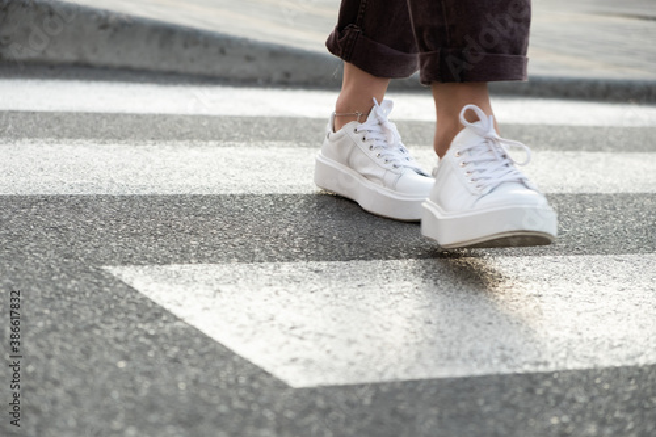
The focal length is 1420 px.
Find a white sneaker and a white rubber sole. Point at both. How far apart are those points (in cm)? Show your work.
White sneaker: pixel (484, 194), depth ≈ 169.7 cm
White rubber sole: pixel (490, 226), depth ≈ 166.8 cm
Gap in the image plane ≈ 3.8 cm
Depth gap = 169.7 − 166.8 = 2.9 cm
Total distance = √(gap in the image plane² + depth gap²) = √(3.8² + 2.9²) = 4.8 cm
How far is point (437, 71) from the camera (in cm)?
176.2
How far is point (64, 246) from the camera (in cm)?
168.1
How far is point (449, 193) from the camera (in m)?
1.74
